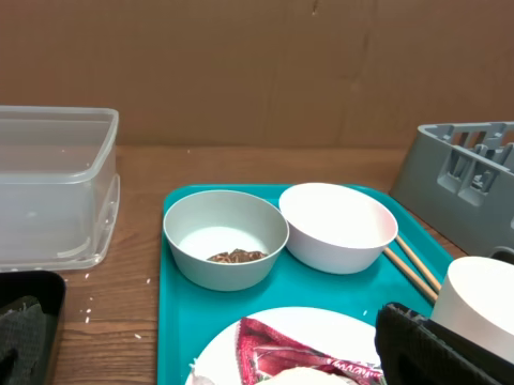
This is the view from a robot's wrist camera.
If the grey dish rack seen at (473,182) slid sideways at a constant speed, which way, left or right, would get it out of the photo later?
left
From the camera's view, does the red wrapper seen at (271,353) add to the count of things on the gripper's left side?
no
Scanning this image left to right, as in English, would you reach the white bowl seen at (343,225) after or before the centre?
after
